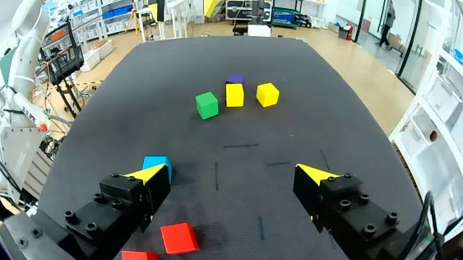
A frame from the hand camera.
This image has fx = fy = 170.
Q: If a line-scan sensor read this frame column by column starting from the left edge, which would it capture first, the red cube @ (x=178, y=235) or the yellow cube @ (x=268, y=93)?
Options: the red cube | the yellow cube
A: the red cube
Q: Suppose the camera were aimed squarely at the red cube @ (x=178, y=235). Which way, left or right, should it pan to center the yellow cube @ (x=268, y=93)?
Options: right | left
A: right
